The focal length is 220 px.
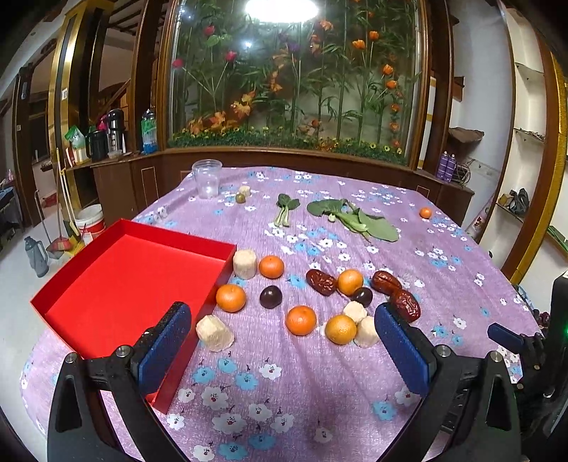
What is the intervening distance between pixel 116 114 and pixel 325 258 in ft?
6.34

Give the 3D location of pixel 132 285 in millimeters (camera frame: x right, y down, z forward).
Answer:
(-207, 63, 244)

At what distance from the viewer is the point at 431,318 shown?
9.55 inches

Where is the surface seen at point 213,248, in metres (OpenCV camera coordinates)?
(-0.103, 0.013, 0.311)

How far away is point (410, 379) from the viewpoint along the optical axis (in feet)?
0.20

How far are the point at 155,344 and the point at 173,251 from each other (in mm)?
280

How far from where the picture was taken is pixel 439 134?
1222 millimetres

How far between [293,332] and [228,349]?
0.230ft

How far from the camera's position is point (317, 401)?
0.16 metres

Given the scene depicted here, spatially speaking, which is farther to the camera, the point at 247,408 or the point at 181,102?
the point at 181,102

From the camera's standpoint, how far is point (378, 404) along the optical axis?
5.93 inches

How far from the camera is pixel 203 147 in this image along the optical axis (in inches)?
50.03

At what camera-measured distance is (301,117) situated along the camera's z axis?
1279mm

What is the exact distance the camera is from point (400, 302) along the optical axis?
245mm

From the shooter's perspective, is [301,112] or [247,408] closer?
[247,408]

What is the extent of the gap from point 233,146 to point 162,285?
123.9 cm

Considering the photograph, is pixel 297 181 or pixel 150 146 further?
pixel 150 146

